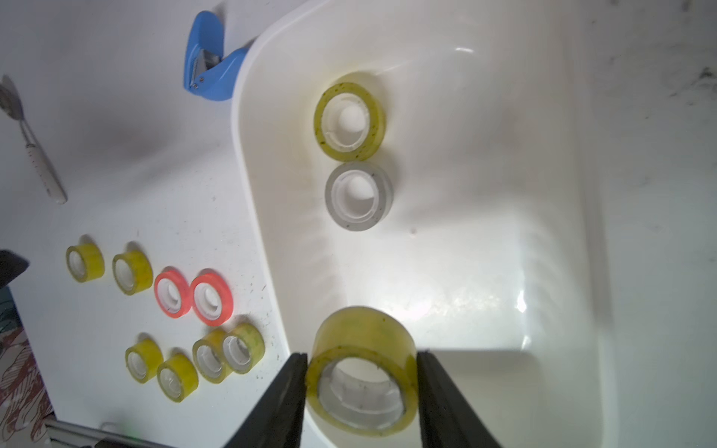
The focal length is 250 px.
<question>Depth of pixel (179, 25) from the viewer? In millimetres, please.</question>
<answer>228 mm.</answer>
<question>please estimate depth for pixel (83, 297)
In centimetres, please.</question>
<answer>37.2 cm.</answer>
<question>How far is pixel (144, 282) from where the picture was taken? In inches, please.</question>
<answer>11.8 in.</answer>
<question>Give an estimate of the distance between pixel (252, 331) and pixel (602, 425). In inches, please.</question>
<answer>10.4 in.</answer>
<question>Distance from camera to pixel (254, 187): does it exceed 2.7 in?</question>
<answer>Yes.</answer>
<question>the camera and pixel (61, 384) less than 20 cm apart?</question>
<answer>No.</answer>
